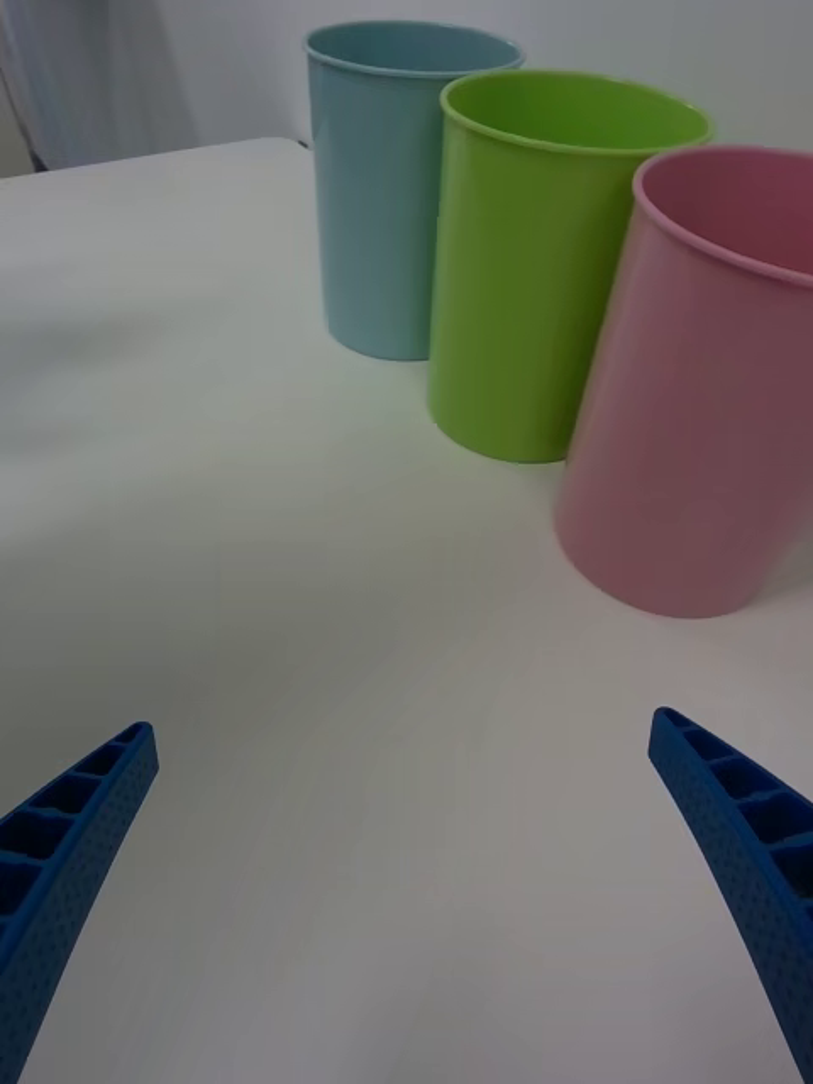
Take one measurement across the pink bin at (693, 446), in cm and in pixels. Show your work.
Real span: about 26.5 cm
Edges: (660, 612), (767, 149)
Span in pixels = sqrt((767 - 660)^2 + (612 - 149)^2) = 475 px
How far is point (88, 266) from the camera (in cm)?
69.6
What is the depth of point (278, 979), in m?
0.283
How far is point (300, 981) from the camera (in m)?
0.283
